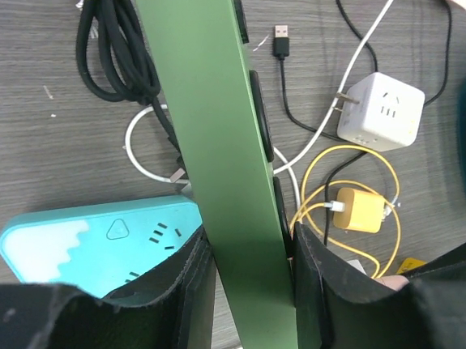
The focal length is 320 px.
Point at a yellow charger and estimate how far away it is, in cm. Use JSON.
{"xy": [358, 208], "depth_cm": 32.1}
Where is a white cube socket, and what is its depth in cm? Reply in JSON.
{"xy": [381, 110], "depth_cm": 28.9}
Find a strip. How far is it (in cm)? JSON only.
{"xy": [220, 156], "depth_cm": 11.6}
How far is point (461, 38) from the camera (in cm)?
40.4
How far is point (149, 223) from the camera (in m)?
0.240
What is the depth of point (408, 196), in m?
0.383
